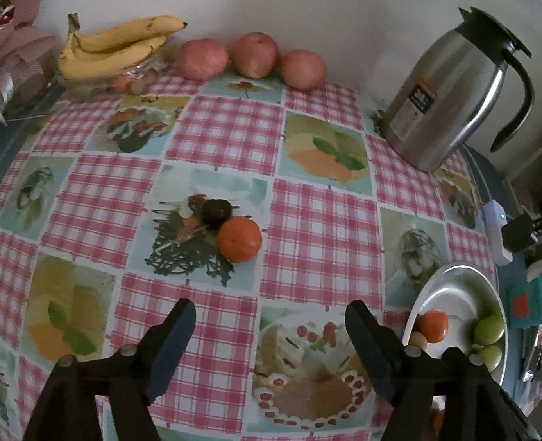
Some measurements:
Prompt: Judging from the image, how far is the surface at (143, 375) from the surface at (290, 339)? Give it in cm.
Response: About 14.6 cm, straight-line.

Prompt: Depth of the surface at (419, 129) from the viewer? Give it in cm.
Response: The surface at (419, 129) sits about 26.8 cm away.

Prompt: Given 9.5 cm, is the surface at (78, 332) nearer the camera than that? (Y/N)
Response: N.

